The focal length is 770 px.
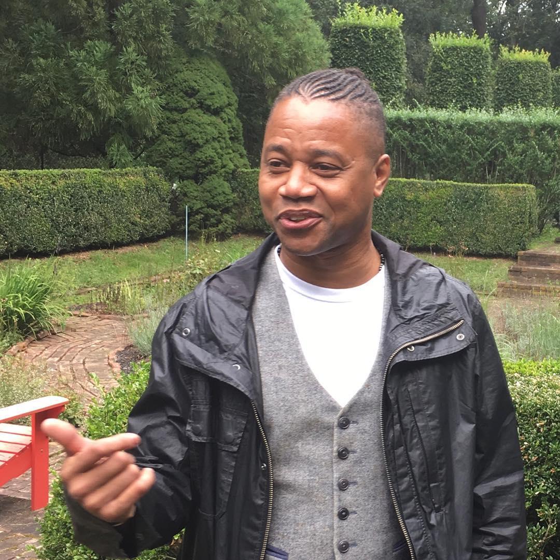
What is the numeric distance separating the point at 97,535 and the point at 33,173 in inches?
540

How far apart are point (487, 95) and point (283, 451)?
78.6 ft

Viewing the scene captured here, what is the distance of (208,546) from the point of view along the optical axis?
1.58 meters

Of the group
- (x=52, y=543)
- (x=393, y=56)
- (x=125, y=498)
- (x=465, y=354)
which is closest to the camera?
(x=125, y=498)

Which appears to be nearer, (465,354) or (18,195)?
(465,354)

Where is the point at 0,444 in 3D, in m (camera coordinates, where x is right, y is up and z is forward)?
(-1.54, -0.91, 4.23)

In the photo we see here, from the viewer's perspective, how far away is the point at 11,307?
330 inches

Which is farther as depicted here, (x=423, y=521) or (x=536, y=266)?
(x=536, y=266)

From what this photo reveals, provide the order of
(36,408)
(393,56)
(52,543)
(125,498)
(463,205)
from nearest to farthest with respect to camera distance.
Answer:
(125,498), (52,543), (36,408), (463,205), (393,56)

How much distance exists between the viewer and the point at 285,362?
160 cm

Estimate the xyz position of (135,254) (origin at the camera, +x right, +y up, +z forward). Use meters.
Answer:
(-2.98, 0.52, 15.86)

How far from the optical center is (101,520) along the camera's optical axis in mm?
1378

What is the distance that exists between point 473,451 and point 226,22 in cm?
1730

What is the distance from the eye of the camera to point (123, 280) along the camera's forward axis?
1177cm

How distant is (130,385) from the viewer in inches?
133

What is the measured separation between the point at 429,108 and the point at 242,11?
5.38 m

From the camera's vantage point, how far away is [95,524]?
54.6 inches

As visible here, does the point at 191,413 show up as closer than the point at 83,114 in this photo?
Yes

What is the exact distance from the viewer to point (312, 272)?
169cm

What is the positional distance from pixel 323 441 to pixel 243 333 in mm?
275

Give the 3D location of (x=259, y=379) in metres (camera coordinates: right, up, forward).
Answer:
(-0.04, -0.20, 1.57)

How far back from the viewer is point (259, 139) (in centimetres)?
2302

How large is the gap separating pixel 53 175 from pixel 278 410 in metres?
13.9
